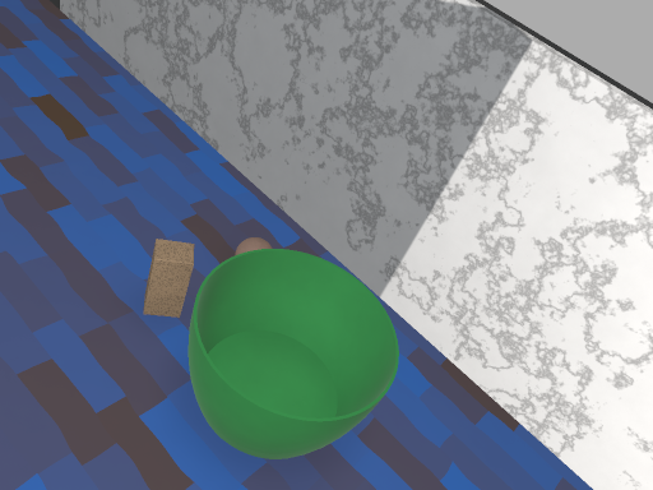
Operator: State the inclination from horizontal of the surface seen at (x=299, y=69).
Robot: 90°
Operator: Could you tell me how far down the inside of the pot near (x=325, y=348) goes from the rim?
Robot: 96 mm
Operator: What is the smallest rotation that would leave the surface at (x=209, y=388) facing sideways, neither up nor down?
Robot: 6°
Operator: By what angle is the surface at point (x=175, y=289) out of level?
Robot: 90°
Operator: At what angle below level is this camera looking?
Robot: 39°
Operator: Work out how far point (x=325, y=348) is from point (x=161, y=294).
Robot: 170 mm
